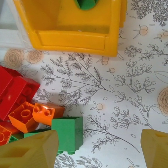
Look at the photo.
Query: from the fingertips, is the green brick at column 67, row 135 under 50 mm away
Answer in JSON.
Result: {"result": false}
